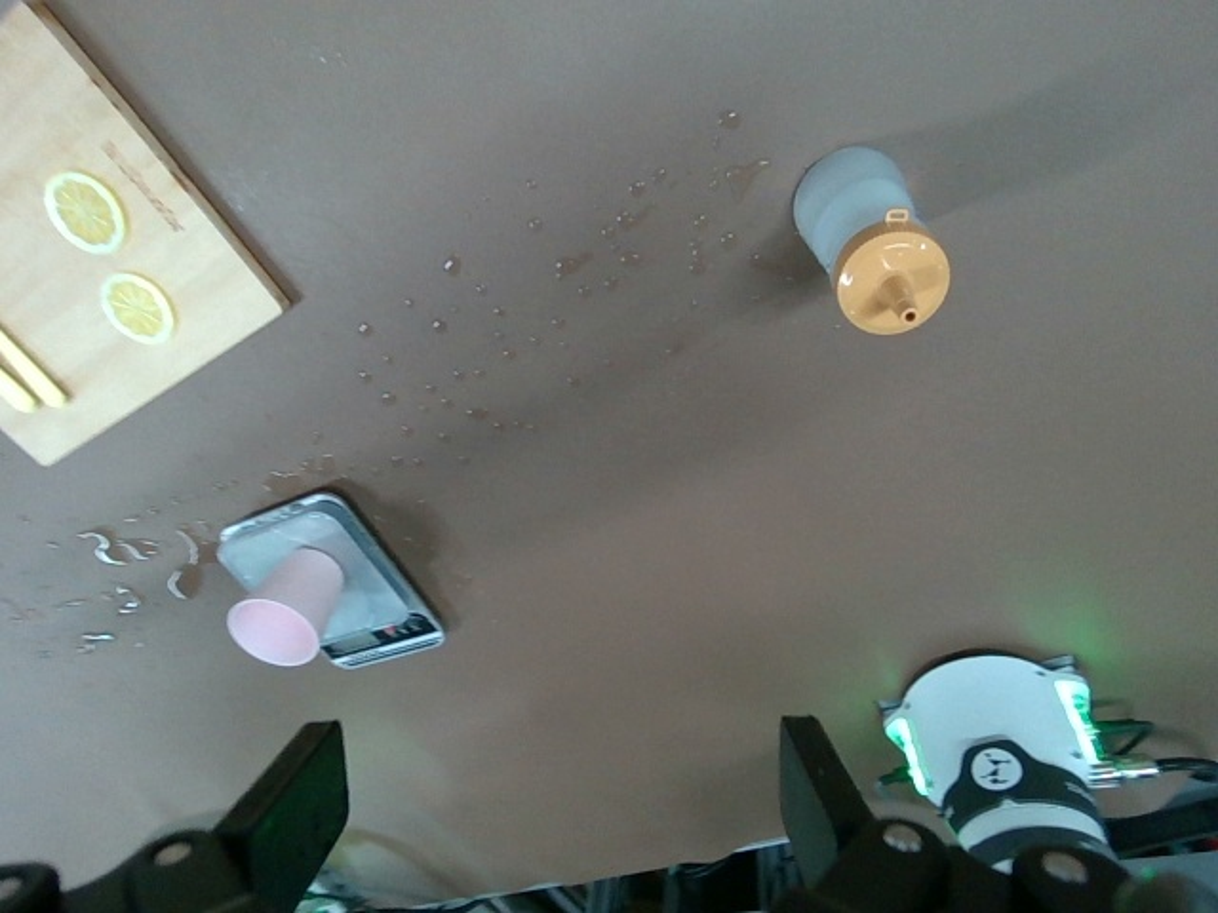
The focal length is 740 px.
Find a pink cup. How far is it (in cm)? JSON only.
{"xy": [280, 619], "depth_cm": 60.4}
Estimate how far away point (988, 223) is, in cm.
48.6
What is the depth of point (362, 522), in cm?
70.1
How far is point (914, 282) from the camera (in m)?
0.354
